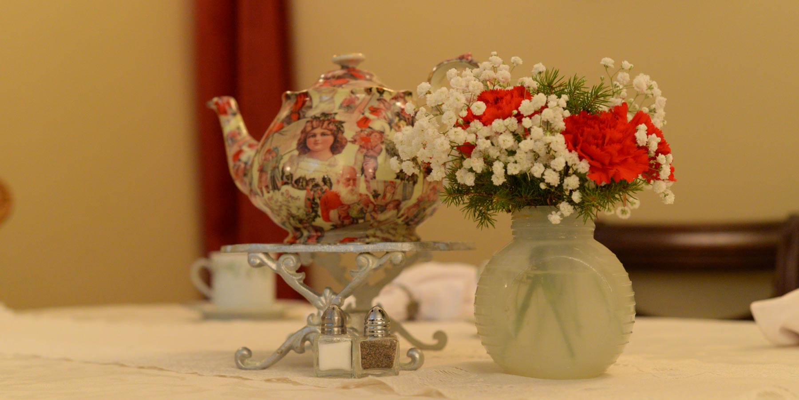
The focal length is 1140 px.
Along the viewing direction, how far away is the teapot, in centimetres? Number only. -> 96.4
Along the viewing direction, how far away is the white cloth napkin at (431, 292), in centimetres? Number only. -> 138.5
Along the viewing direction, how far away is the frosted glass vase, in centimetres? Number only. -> 86.8
